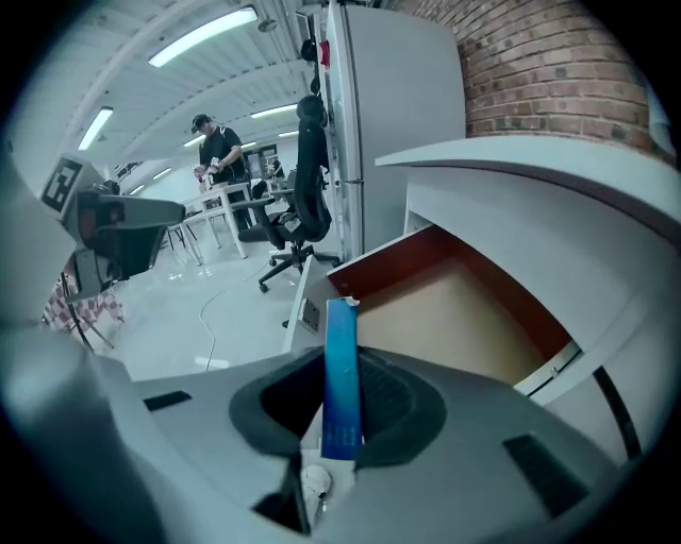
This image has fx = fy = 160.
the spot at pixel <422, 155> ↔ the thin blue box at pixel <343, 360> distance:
0.165 m.
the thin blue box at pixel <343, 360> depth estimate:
0.095 m.
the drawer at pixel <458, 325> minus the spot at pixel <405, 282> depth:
-0.125 m.
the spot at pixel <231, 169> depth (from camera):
1.394 m.
